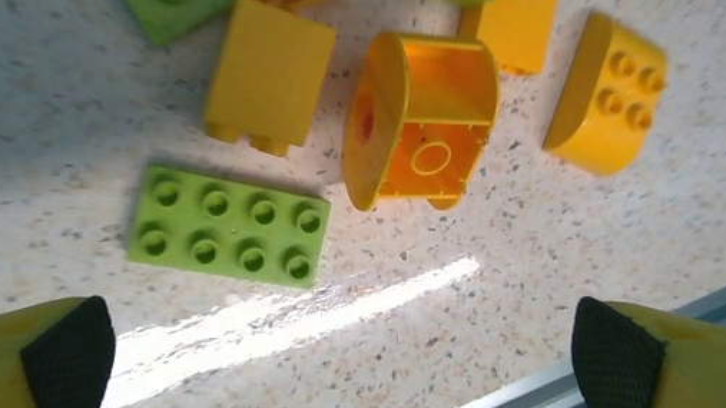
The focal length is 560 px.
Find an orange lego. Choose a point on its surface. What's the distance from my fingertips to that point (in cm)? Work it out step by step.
Where the fingertips would meet: at (342, 328), depth ≈ 9.3 cm
Orange lego: at (600, 125), depth ≈ 21.9 cm
Ahead = object depth - fingertip depth = 21.9 - 9.3 = 12.6 cm
Right of the fingertips ≈ 10.4 cm
Down from the fingertips ≈ -3.4 cm
Total distance = √(ahead² + right² + down²) = √(12.6² + 10.4² + (-3.4)²) = 16.7 cm
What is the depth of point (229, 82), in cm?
16.3
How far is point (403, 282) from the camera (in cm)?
21.6
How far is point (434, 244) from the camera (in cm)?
21.9
